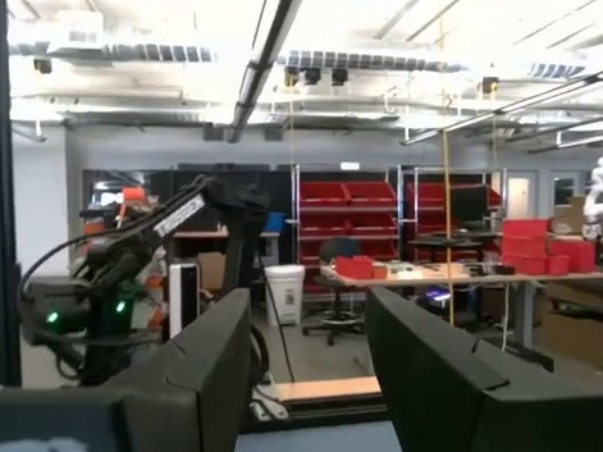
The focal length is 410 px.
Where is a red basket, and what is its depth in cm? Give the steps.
Pixel: (320, 193)
Edge pixels: (300, 194), (346, 194)
Apparent span = 346 - 300 = 46 px
Real span ~ 51.4 cm
Distance from the camera = focal length * real span / apparent span = 410 * 51.4 / 46 = 458.1 cm
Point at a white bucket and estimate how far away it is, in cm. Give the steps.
Pixel: (286, 275)
Edge pixels: (284, 265), (284, 323)
Apparent span = 323 - 265 = 58 px
Real span ~ 57.6 cm
Distance from the camera = focal length * real span / apparent span = 410 * 57.6 / 58 = 407.2 cm
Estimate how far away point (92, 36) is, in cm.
347.6
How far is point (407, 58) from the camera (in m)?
3.893
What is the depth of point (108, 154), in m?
4.771
